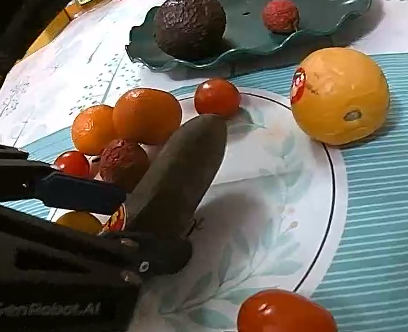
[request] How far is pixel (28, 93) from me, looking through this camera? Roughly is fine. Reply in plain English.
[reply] The distance between the lens and pixel (28, 93) is 18 in.
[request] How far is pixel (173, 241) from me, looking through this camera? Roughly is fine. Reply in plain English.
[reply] The distance between the lens and pixel (173, 241) is 6 in.
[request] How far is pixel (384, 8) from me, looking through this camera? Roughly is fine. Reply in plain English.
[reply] The distance between the lens and pixel (384, 8) is 11 in.
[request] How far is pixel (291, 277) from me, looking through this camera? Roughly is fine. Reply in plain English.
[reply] The distance between the lens and pixel (291, 277) is 6 in.
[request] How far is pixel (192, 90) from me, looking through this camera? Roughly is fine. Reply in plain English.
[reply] The distance between the lens and pixel (192, 90) is 11 in.
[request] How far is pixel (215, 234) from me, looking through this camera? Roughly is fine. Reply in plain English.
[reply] The distance between the lens and pixel (215, 234) is 7 in.
